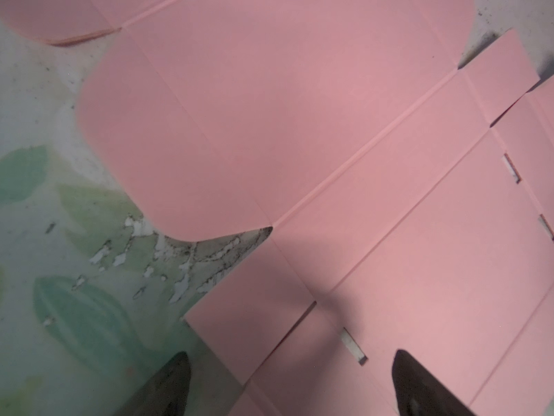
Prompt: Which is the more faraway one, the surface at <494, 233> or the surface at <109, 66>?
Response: The surface at <494, 233> is farther.

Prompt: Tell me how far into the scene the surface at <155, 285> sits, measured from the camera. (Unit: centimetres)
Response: Approximately 9.7cm.

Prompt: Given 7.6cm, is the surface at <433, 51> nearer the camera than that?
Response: no

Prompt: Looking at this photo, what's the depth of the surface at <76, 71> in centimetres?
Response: I'd estimate 10.3cm.

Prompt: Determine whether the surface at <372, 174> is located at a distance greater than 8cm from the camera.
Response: yes

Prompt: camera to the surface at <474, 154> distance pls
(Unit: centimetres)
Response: 13.8cm.

